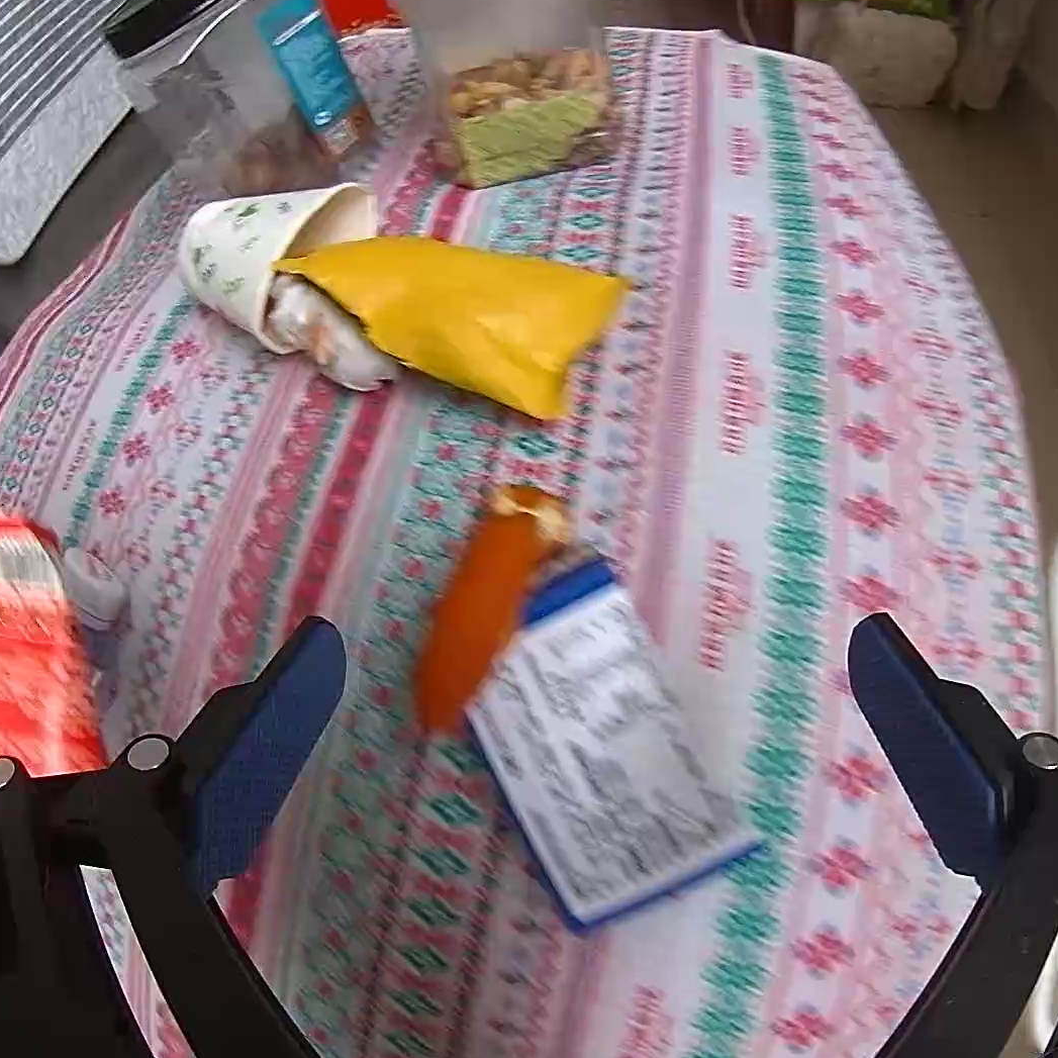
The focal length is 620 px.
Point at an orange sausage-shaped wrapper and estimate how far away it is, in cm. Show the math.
Pixel: (479, 609)
Edges: (442, 591), (518, 628)
Size in pixels = √((518 − 442)² + (628 − 591)²) = 85 px
True size ≈ 2.3 cm
Distance from the camera = focal length × true size ÷ size in pixels = 620 × 2.3 ÷ 85 = 16.8 cm
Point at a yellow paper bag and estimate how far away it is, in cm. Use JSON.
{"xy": [469, 316], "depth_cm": 21.5}
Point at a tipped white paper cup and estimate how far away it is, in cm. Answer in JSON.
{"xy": [247, 256], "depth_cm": 22.1}
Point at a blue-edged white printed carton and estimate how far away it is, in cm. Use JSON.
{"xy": [610, 761], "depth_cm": 15.0}
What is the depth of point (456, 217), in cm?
27.7
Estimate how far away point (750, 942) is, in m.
0.136
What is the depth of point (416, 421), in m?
0.229
